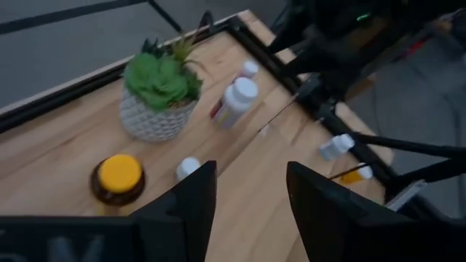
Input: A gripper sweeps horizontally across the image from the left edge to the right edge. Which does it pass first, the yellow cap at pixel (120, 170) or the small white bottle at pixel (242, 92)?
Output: the yellow cap
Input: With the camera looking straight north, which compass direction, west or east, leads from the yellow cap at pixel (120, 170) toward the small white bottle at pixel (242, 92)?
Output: east
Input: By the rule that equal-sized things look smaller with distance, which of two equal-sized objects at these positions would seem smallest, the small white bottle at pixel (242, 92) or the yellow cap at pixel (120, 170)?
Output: the small white bottle
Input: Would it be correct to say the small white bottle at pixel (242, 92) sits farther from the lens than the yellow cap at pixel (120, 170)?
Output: yes
